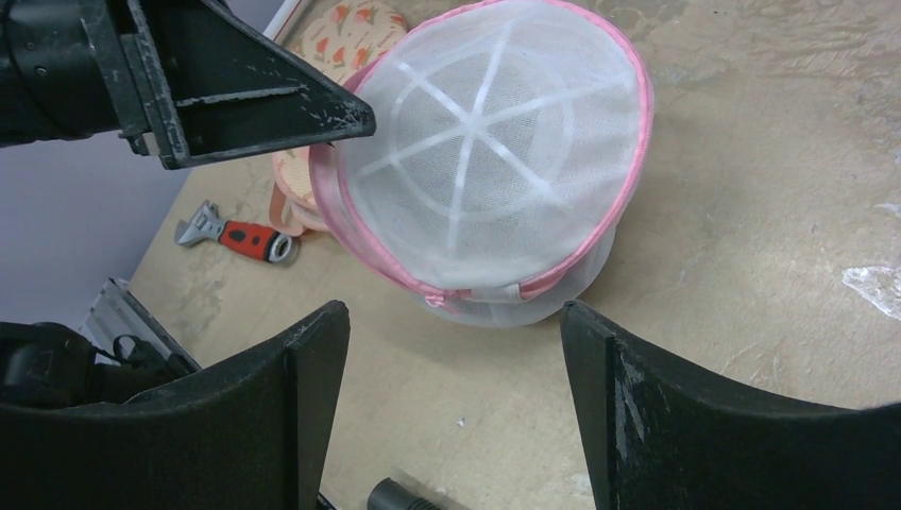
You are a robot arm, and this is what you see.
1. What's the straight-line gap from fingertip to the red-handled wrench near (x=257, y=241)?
37.9 cm
